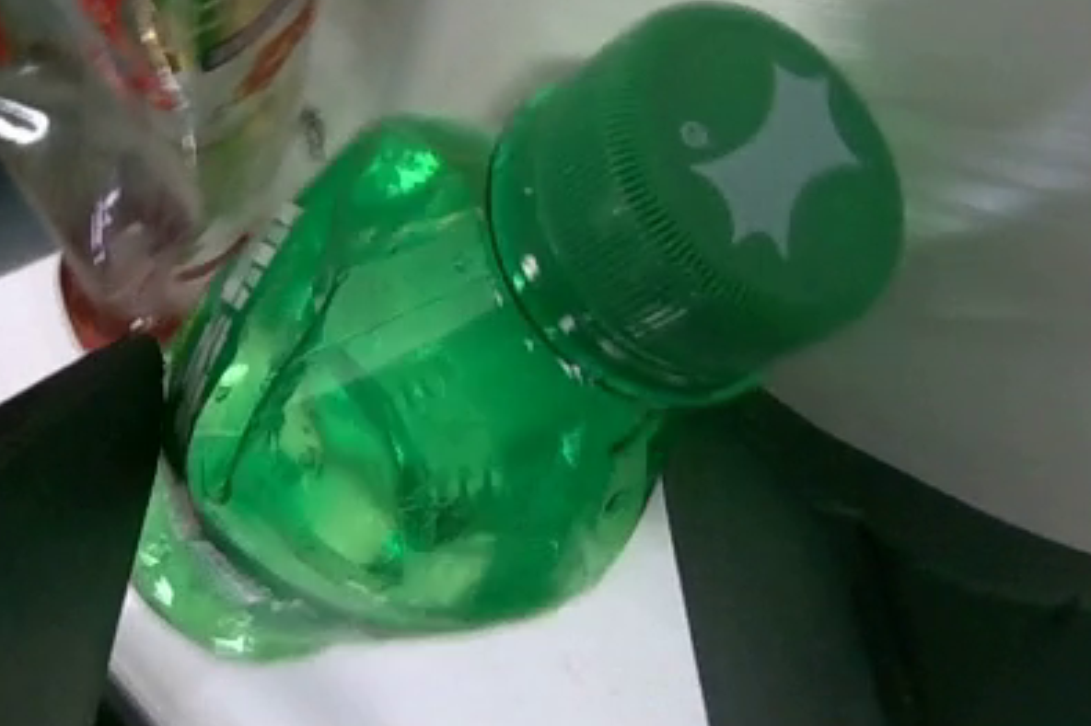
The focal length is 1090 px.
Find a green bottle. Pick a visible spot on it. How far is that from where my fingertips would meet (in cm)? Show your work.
Where the fingertips would meet: at (407, 363), depth ≈ 14.9 cm
Green bottle: at (429, 382), depth ≈ 11.1 cm
Ahead = object depth - fingertip depth = 11.1 - 14.9 = -3.8 cm
Right of the fingertips ≈ 0.4 cm
Down from the fingertips ≈ -0.3 cm
Straight-line distance = √(ahead² + right² + down²) = √((-3.8)² + 0.4² + (-0.3)²) = 3.8 cm
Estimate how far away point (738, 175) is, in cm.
8.8
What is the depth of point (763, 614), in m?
0.097
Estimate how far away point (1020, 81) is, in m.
0.101
